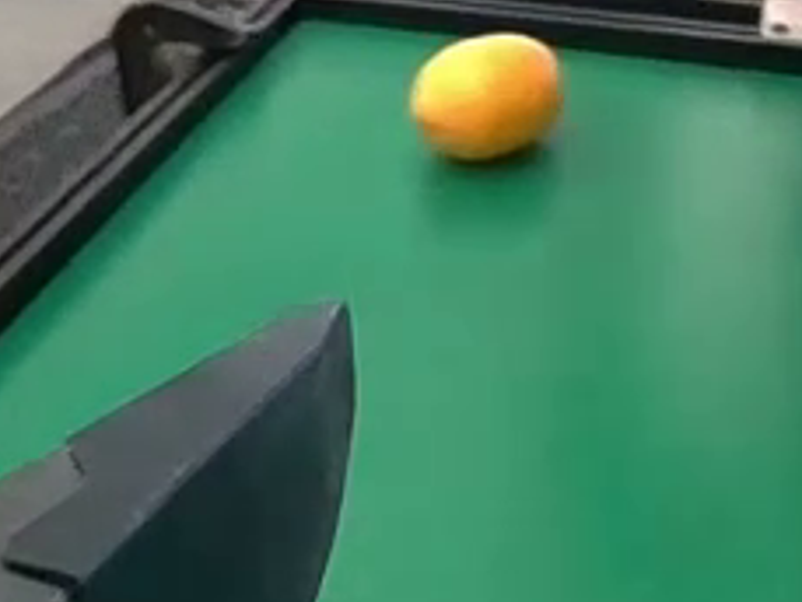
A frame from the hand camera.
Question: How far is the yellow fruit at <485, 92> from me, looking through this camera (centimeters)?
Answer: 54.0

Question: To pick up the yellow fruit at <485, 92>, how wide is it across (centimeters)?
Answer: 7.4

